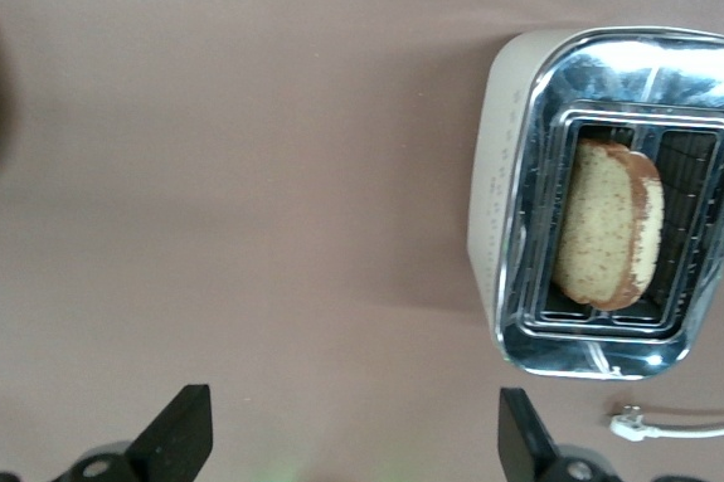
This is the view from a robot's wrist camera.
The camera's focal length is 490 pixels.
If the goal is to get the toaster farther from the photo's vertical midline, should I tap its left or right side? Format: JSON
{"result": "left"}
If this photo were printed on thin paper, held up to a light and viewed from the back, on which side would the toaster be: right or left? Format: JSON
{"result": "left"}
